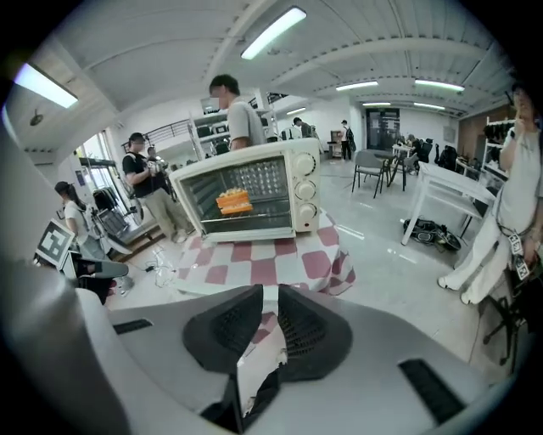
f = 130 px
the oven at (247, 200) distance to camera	40 centimetres
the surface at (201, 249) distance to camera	43 centimetres
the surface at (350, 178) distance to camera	282 centimetres
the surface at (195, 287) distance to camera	30 centimetres
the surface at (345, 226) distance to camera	149 centimetres
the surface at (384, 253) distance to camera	101 centimetres
